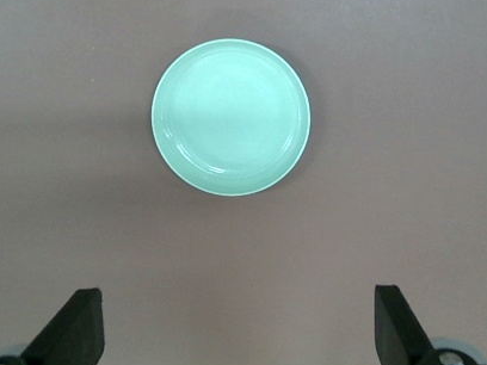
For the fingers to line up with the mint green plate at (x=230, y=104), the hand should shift 3.4 centimeters to the left.
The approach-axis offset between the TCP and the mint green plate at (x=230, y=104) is 43.8 centimeters.
